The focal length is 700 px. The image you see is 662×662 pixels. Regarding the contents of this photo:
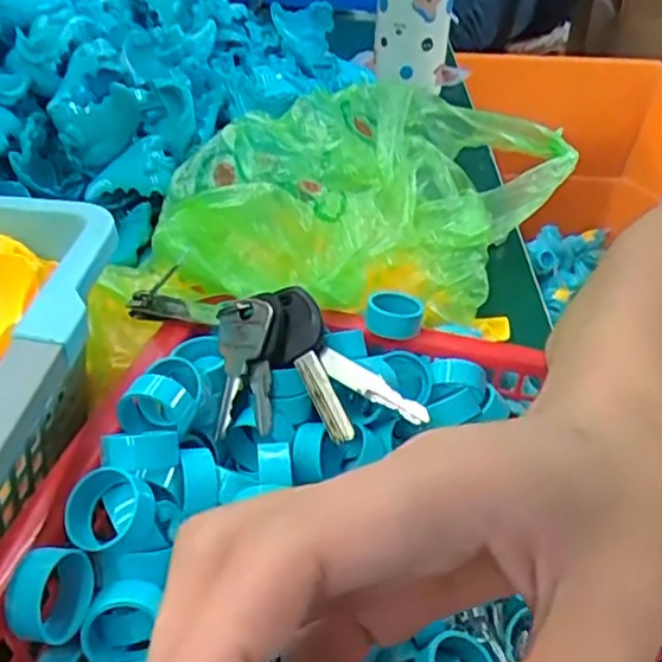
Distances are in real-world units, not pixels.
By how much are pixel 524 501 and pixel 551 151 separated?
0.390m

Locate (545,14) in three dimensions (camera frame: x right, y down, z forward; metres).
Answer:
(0.446, -0.659, 1.468)

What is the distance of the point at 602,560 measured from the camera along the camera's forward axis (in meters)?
0.142

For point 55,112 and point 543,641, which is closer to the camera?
point 543,641

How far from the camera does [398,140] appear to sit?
41.7cm

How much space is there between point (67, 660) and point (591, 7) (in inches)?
90.84

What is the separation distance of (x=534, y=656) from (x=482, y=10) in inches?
56.53

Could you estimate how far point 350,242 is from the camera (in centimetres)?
31.6

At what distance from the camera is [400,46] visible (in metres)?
0.677

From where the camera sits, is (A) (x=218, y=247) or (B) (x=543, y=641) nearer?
(B) (x=543, y=641)

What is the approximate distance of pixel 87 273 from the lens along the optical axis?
0.244m

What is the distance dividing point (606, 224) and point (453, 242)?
2.824 ft

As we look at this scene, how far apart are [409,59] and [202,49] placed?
0.226 m

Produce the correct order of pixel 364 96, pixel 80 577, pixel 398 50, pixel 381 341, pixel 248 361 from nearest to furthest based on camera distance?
pixel 80 577 → pixel 248 361 → pixel 381 341 → pixel 364 96 → pixel 398 50

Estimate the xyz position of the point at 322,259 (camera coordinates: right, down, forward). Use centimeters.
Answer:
(-0.4, -3.2, 31.0)

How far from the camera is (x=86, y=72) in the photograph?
1.531 feet

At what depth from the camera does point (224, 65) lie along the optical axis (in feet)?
1.847

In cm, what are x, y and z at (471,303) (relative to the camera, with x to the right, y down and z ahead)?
(7.8, -1.5, 39.0)

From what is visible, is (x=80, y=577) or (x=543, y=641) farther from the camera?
(x=80, y=577)

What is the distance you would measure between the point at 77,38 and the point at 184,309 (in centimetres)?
30.6

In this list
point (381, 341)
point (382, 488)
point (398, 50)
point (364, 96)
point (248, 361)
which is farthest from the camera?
point (398, 50)

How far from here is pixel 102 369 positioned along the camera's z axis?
1.024 feet

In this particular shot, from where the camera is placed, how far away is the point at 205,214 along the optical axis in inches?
12.12
